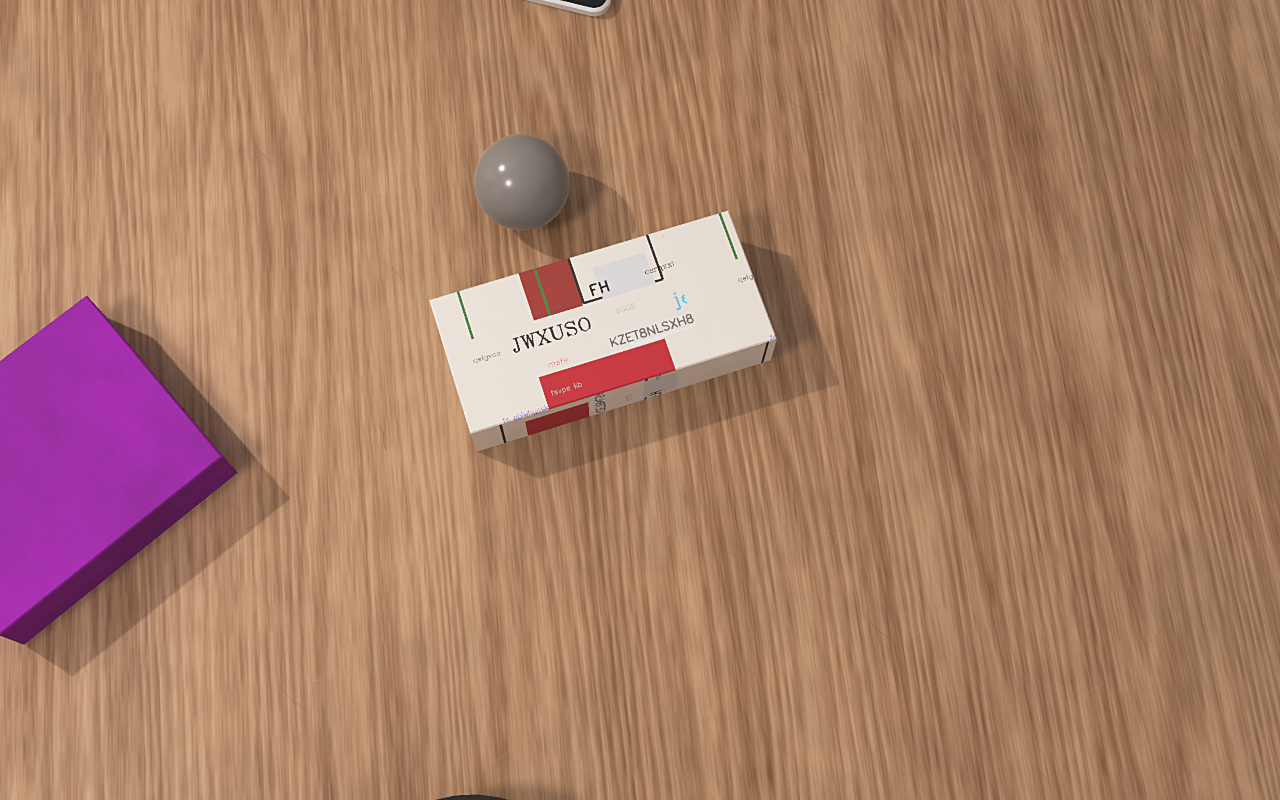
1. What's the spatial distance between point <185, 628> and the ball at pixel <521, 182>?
31.4 centimeters
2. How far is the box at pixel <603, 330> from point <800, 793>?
27.8 centimeters
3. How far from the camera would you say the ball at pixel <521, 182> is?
88.1 centimeters
